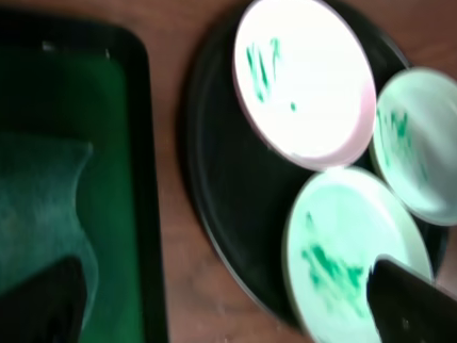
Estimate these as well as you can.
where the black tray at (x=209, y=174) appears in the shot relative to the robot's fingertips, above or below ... above
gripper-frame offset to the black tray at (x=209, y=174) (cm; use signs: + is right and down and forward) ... (-1.4, 7.4, 18.5)
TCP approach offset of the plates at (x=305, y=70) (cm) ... 30.1
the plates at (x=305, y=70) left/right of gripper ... right
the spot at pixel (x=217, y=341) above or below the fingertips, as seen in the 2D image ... below
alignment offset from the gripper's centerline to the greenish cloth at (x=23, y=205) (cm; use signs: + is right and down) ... (-12.7, 5.3)
